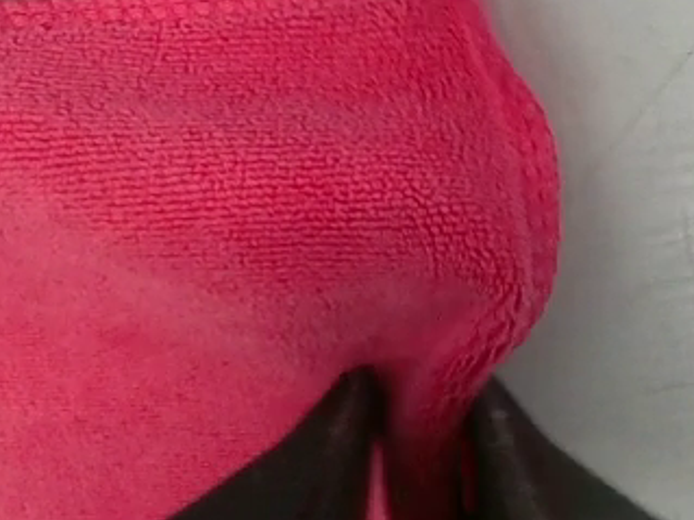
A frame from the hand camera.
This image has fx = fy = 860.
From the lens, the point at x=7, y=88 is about 14 centimeters away.
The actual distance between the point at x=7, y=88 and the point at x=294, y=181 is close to 5 centimeters.
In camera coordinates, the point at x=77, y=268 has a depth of 15 centimeters.
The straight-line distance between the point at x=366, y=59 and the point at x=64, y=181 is 5 centimeters.
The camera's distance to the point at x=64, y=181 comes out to 14 centimeters.
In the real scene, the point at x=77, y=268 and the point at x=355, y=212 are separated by 5 centimeters, point to point.
